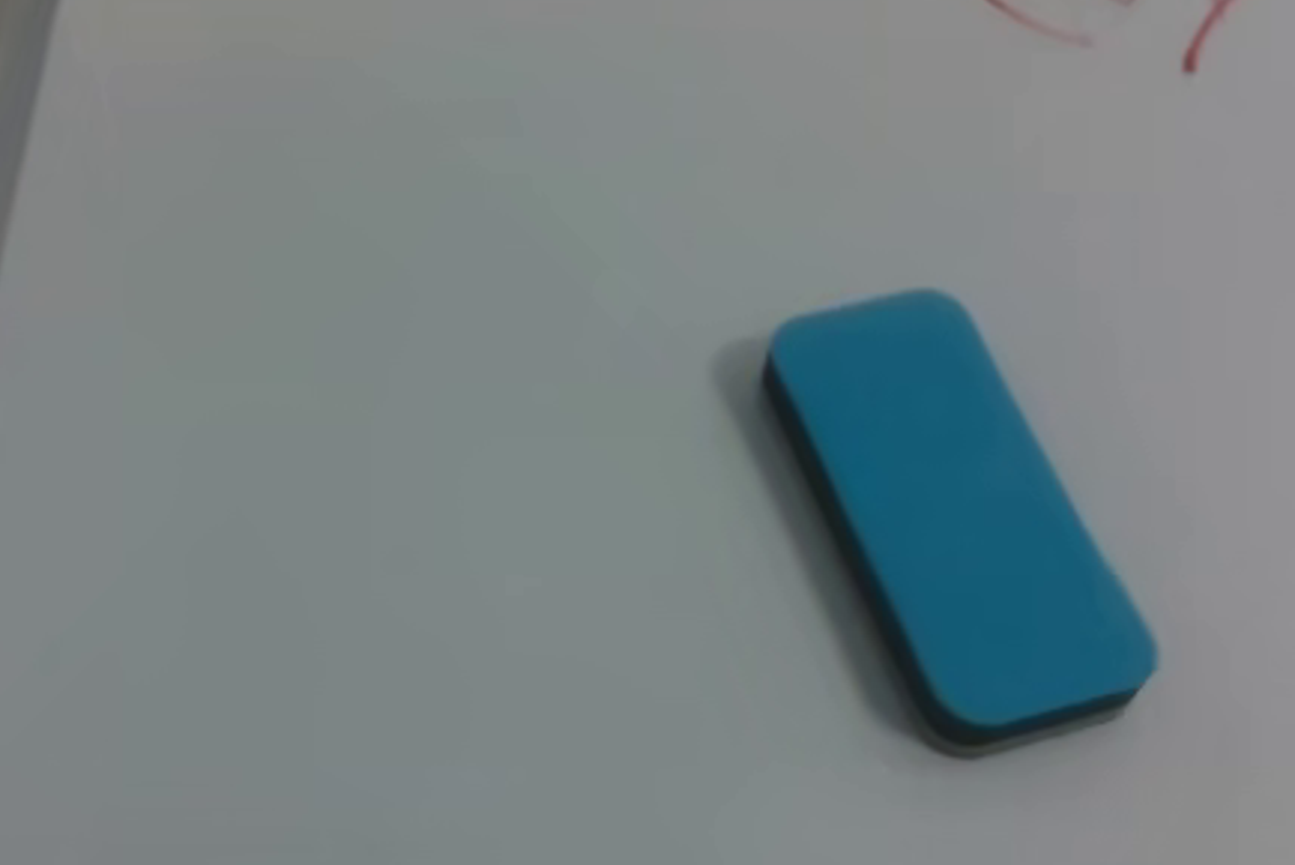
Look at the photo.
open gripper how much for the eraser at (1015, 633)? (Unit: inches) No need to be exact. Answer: Best guess: 2 inches.
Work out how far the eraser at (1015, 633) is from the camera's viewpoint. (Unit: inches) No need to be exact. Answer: Somewhere near 15 inches.
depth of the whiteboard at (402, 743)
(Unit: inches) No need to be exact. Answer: It's about 15 inches away.
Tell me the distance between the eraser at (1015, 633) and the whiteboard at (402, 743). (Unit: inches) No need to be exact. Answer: About 5 inches, straight-line.
